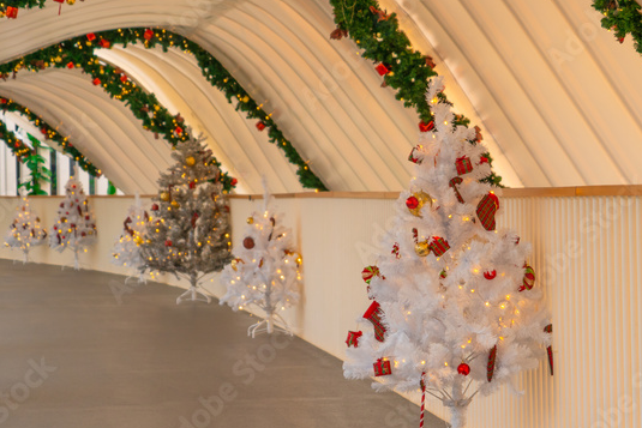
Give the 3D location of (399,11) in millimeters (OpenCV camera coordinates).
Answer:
(770, -2006, 10647)

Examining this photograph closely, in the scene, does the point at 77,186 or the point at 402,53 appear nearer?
the point at 402,53

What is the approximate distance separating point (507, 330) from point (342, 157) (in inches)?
343

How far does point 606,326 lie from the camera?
16.9 ft

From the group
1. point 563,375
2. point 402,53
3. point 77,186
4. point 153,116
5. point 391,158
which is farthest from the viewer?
point 77,186

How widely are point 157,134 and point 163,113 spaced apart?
2.67ft

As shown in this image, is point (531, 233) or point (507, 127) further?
point (507, 127)

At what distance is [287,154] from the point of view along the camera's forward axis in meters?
14.9

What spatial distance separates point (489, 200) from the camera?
621 centimetres

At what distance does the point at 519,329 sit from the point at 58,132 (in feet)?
66.2

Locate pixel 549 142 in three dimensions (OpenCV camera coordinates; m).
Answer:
(2.09, -0.66, 9.91)

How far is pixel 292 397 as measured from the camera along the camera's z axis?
27.3 feet

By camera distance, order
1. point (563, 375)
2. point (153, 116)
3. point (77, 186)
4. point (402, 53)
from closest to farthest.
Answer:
point (563, 375) → point (402, 53) → point (153, 116) → point (77, 186)

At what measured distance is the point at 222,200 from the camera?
17138 millimetres

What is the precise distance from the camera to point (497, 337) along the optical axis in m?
5.72

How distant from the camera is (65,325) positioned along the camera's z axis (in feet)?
44.2

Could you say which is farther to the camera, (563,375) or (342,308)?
(342,308)

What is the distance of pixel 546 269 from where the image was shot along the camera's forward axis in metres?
5.88

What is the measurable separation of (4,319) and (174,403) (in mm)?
6969

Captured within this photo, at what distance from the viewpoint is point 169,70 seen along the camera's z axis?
62.6ft

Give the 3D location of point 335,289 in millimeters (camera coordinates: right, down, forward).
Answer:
(144, 763, 10787)

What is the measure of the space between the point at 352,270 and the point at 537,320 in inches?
177

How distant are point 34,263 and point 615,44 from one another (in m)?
22.3
